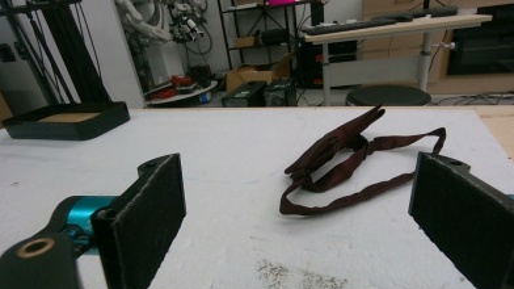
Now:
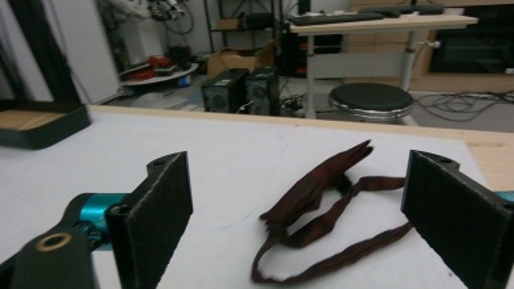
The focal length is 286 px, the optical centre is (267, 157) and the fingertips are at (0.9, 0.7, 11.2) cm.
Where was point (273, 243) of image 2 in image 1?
[298, 184]
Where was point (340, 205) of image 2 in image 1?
[357, 156]
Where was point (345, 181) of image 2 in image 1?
[361, 140]
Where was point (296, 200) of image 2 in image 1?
[318, 152]
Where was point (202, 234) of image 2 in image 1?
[235, 187]
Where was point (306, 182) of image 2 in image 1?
[325, 140]
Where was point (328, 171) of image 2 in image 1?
[344, 131]
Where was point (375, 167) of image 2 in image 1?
[388, 131]
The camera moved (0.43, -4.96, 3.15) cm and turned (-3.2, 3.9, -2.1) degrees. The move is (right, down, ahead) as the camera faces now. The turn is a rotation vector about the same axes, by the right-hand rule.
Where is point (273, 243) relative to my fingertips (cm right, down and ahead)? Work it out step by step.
Same point in image 1: (298, 184)
Lens distortion: small
Corrected for the turn = (298, 184) rotated by (3.2, -3.9, 2.1) degrees = (278, 169)
Disparity in y = 169 − 243 = -74 px
Pixels from centre = 169 − 157 = 12 px
Depth = (focal length × move down − pixels from centre × move ahead) / disparity = (286 × (-4.96) − 12 × 3.15) / (-74) = (-1418.56 − 37.8) / (-74) = -1456.36 / (-74) = 19.7 cm
Right of the camera = (x − centre x) × depth / focal length = (273 − 267) × 19.7 / 286 = 0.4 cm
Down from the camera = (y − centre y) × depth / focal length = (243 − 157) × 19.7 / 286 = 5.9 cm
Offset = (right, down, depth) − fingertips = (0.4, 5.9, 19.7) − (0.9, 0.7, 11.2) = (-0.5, 5.2, 8.5) cm
Between the fingers? no
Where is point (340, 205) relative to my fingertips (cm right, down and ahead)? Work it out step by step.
Same point in image 1: (357, 156)
Lens distortion: small
Corrected for the turn = (357, 156) rotated by (3.2, -3.9, 2.1) degrees = (336, 143)
Disparity in y = 143 − 205 = -62 px
Pixels from centre = 143 − 157 = -14 px
Depth = (focal length × move down − pixels from centre × move ahead) / disparity = (286 × (-4.96) − (-14) × 3.15) / (-62) = (-1418.56 − (-44.1)) / (-62) = -1374.46 / (-62) = 22.2 cm
Right of the camera = (x − centre x) × depth / focal length = (340 − 267) × 22.2 / 286 = 5.7 cm
Down from the camera = (y − centre y) × depth / focal length = (205 − 157) × 22.2 / 286 = 3.7 cm
Offset = (right, down, depth) − fingertips = (5.7, 3.7, 22.2) − (0.9, 0.7, 11.2) = (4.8, 3.0, 11.0) cm
Between the fingers? no
